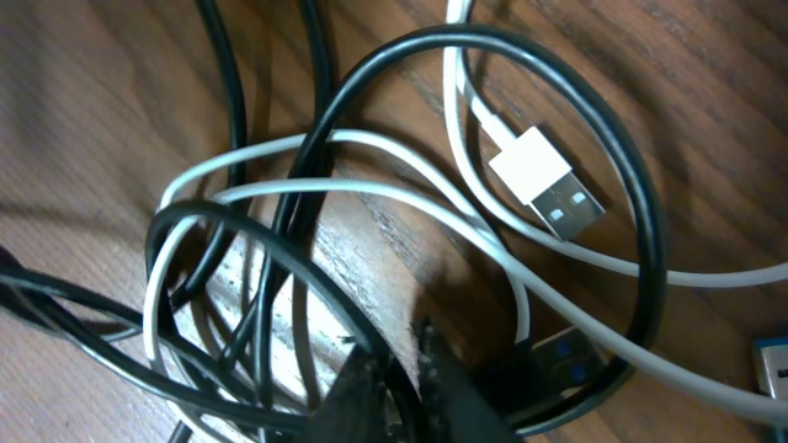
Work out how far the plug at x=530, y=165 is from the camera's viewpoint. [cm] 9.5cm.
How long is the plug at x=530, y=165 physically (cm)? 2.7cm.
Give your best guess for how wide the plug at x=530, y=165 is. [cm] 1.4cm.
